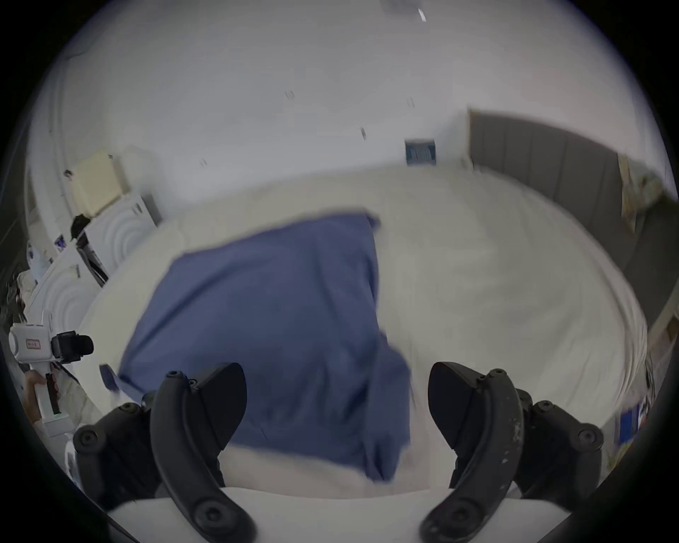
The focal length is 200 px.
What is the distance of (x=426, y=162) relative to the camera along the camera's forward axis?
960mm

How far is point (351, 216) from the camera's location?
1.392 ft

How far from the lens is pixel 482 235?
357 mm

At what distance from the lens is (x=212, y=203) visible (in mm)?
944

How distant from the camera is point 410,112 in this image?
2.578 ft

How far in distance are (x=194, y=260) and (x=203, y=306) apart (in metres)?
0.226

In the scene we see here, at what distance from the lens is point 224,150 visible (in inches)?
35.85

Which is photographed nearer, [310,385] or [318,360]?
[310,385]

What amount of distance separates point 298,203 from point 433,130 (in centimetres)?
86.5

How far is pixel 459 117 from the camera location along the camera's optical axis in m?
0.760

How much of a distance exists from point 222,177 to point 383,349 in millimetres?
1297

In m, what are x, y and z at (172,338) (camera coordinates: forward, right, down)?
(0.281, -0.320, 0.127)

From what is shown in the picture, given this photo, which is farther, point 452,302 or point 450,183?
point 450,183

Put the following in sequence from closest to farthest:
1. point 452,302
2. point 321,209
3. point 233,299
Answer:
1. point 452,302
2. point 233,299
3. point 321,209

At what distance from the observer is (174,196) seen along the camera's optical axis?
1.061 metres

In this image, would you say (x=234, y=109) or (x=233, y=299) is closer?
(x=233, y=299)

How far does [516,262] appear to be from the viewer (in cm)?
28.6

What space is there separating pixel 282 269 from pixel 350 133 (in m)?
0.897

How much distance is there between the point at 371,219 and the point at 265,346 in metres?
0.330

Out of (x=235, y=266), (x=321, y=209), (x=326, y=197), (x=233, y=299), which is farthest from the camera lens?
(x=326, y=197)

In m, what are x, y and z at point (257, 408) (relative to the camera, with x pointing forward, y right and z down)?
(0.198, -0.102, 0.169)

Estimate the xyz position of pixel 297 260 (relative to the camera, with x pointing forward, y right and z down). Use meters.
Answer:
(0.387, -0.083, -0.024)

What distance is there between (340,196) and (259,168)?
0.699m
